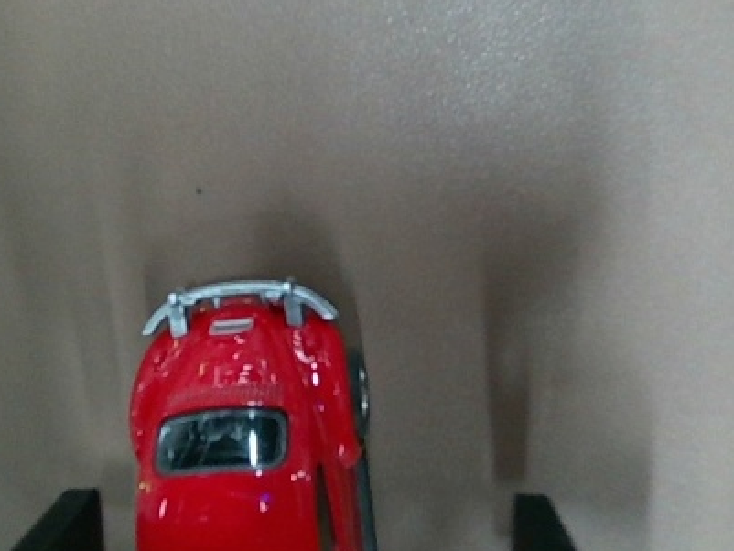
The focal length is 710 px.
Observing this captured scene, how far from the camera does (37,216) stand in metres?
0.150

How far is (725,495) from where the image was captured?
0.495 feet

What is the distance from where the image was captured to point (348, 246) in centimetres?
14.6

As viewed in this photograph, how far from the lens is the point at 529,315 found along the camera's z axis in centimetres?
14.6

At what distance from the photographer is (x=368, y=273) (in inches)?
5.80

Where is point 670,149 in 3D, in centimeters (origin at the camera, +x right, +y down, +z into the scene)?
(5.9, -2.5, 13.8)

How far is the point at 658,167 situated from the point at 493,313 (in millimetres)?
43

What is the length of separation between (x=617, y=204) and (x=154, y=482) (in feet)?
0.335

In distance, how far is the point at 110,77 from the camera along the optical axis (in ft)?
0.471

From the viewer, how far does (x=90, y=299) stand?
0.153 m

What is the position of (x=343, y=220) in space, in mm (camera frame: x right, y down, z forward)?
(-5, -11, 146)

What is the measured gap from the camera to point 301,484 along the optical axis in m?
0.124

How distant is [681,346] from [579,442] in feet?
0.095

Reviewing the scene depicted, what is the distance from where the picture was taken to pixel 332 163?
14.3 cm

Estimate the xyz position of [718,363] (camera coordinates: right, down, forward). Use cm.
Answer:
(7.2, 1.8, 14.5)

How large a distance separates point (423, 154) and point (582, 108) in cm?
3.2

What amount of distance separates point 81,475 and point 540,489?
103 mm

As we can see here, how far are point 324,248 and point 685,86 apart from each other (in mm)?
77
